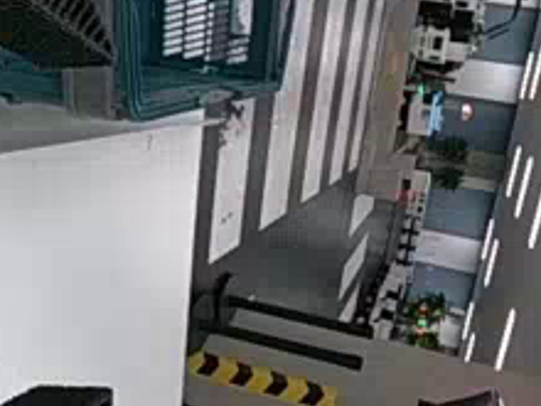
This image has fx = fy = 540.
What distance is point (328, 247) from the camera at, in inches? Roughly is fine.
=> 230 inches
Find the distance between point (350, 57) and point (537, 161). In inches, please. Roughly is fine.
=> 231 inches
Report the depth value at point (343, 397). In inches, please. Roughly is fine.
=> 102 inches
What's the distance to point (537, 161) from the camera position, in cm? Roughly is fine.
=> 921 centimeters
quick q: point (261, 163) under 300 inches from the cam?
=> Yes
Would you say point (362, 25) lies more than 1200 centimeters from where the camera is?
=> No
